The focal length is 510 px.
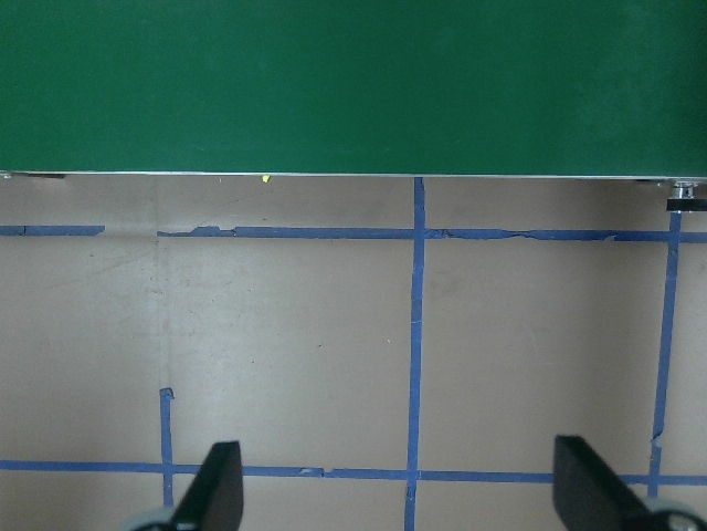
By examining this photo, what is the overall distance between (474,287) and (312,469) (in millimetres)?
244

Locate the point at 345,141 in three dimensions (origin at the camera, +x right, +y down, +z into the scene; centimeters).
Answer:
(-1.0, -9.7, 40.0)

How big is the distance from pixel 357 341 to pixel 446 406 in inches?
4.31

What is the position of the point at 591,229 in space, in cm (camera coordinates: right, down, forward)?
(22.0, -3.3, 48.2)

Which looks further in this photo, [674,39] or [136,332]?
[136,332]

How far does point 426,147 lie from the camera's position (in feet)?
1.312

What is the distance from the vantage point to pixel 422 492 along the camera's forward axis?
1.685ft

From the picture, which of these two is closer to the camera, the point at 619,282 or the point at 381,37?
the point at 381,37

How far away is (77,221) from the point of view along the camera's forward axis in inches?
19.40

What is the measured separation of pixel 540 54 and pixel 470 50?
55mm

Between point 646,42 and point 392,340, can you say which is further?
point 392,340

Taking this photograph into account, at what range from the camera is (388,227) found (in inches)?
19.13

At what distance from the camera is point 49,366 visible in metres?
0.509

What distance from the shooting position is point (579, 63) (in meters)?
0.395

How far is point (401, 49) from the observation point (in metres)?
0.394

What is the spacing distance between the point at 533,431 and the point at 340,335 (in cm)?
21.2

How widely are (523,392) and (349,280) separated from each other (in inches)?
7.96

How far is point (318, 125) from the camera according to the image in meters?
0.400

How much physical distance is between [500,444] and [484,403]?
4.5cm

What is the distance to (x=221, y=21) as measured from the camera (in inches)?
15.50

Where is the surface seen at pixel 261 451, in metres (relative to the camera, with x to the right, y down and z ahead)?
(-0.097, 0.188, 0.513)
